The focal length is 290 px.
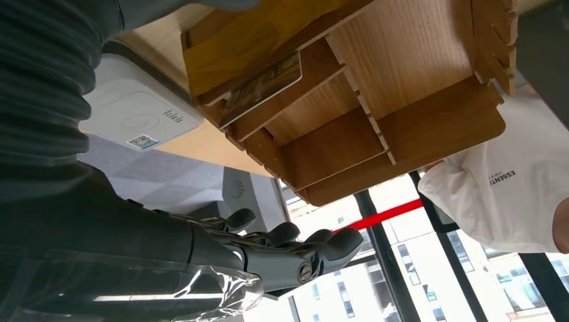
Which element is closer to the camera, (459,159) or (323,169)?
(323,169)

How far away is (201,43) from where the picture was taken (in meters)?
0.210

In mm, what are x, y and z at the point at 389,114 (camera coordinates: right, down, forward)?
(105, -50, 285)

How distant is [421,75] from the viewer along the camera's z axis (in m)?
0.252

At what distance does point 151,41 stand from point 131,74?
0.033 m

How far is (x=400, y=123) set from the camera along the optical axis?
10.96 inches

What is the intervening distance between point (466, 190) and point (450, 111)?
0.679 m

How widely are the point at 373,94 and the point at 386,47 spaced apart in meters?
0.047

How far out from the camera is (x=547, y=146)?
0.726m

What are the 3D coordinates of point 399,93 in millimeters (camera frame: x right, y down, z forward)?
(107, -66, 266)

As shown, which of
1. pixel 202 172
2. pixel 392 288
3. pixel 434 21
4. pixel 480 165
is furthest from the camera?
pixel 392 288

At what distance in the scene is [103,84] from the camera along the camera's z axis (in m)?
0.209

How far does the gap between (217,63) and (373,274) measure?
3.556 metres

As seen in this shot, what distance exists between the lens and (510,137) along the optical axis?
76.3cm

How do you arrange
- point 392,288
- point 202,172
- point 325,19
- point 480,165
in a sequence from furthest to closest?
point 392,288
point 202,172
point 480,165
point 325,19

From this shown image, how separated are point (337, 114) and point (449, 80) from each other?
0.337 ft

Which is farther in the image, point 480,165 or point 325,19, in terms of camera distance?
point 480,165

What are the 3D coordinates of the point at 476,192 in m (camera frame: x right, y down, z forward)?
(0.543, 0.077, 0.806)

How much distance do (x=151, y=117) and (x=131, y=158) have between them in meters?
1.770

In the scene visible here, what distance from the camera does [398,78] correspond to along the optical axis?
0.252 m

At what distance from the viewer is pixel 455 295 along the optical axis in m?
2.985

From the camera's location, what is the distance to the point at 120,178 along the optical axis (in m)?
2.024

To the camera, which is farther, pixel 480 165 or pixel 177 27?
pixel 480 165
